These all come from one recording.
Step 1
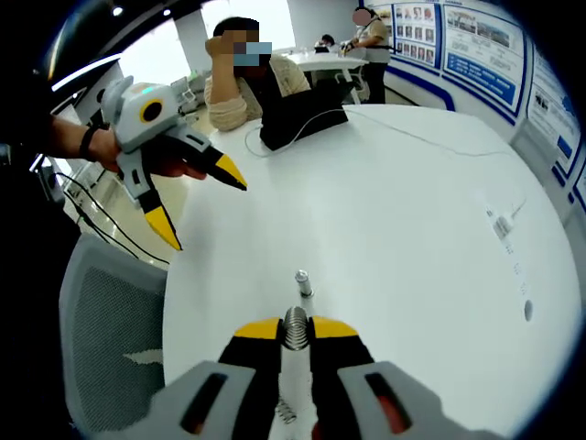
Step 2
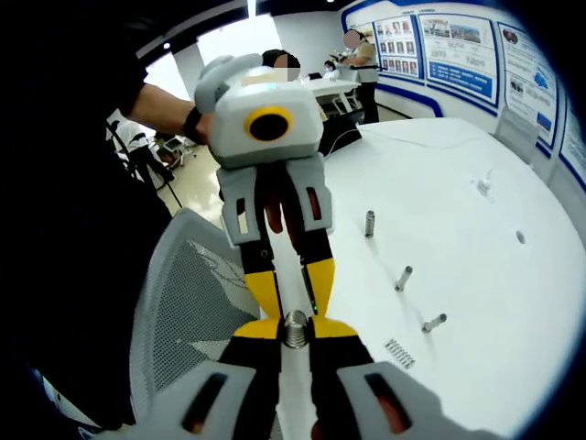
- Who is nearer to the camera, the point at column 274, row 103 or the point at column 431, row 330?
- The point at column 274, row 103 sits closer.
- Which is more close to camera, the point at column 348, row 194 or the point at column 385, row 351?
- The nearer one is the point at column 385, row 351.
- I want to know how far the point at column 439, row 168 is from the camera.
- Looks like 42.0 centimetres.
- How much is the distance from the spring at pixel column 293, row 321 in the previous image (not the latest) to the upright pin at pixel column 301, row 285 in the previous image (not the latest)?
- 7.1 centimetres
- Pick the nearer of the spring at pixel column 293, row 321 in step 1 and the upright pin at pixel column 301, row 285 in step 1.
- The spring is nearer.
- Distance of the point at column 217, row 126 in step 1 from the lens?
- I'd estimate 48.9 centimetres.
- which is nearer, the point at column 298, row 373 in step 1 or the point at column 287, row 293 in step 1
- The point at column 298, row 373 in step 1, I think.
